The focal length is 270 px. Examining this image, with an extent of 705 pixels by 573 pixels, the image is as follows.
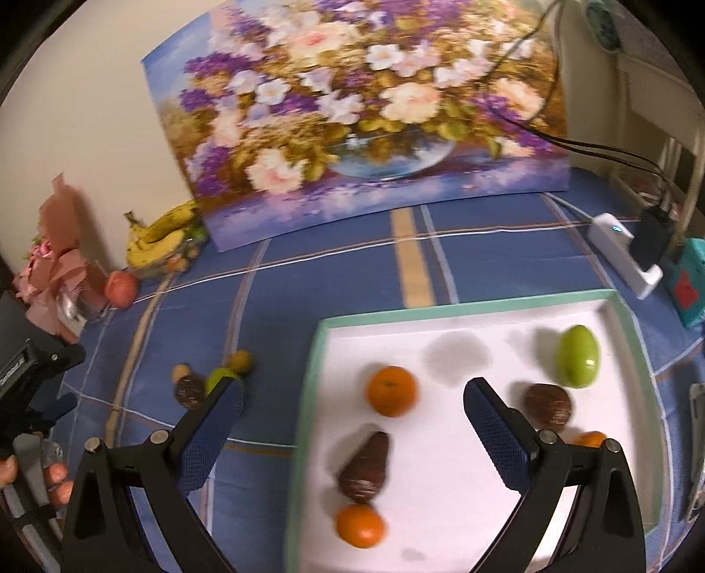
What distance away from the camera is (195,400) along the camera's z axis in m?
0.227

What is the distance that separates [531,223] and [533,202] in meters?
0.055

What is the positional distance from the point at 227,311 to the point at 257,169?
0.197 metres

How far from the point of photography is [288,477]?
0.183m

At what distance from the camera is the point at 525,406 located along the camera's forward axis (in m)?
0.164

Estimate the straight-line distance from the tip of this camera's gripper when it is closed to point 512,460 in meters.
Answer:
0.084

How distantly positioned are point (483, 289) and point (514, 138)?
0.751ft

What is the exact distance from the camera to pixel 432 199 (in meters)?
0.339

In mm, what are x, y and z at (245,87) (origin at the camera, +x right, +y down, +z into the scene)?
(-136, -278, 247)

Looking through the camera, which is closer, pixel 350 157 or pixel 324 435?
pixel 324 435

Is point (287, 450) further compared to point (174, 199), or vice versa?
point (174, 199)

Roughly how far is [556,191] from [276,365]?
1.480 feet

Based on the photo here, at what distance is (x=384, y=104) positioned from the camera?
26.3cm

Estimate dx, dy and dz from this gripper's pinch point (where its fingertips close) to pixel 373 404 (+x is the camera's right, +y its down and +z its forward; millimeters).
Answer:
(15, 36, 53)

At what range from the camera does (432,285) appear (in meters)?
0.252

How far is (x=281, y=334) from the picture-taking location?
0.890ft

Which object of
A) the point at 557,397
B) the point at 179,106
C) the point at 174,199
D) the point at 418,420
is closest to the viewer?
the point at 557,397

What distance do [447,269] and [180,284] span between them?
0.411 m

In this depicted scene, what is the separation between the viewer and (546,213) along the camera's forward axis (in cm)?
28.0

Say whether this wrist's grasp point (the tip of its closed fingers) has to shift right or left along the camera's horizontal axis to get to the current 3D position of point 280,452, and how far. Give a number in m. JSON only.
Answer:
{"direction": "left", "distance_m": 0.061}

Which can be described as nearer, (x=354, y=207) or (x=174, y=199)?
(x=354, y=207)

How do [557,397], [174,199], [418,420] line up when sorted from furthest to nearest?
[174,199], [418,420], [557,397]

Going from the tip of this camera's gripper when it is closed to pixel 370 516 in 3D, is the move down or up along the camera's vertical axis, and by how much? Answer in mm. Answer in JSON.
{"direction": "down", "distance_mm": 96}

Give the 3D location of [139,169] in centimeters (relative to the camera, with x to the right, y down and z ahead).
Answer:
(-41.4, -26.0, 35.8)

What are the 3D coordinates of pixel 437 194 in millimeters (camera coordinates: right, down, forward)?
(118, -147, 333)

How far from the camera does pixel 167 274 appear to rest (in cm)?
43.9

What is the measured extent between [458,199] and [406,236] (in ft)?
0.357
